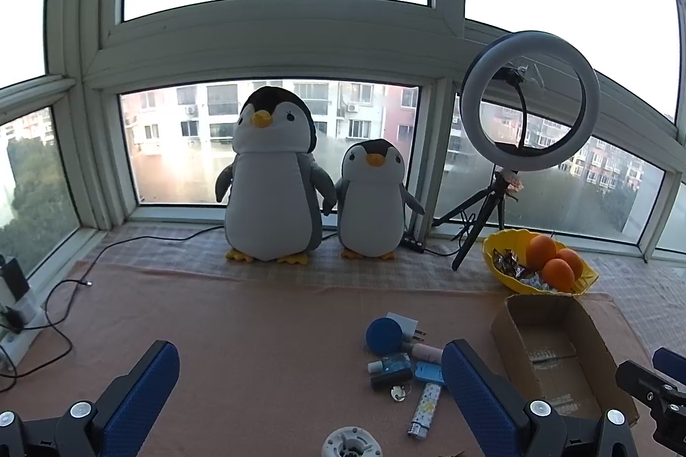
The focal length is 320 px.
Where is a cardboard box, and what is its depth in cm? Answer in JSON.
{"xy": [556, 354], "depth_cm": 36.2}
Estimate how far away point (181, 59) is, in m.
0.449
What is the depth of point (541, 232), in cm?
64.6
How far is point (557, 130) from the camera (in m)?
0.502
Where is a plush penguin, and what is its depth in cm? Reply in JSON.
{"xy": [272, 212], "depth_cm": 51.8}
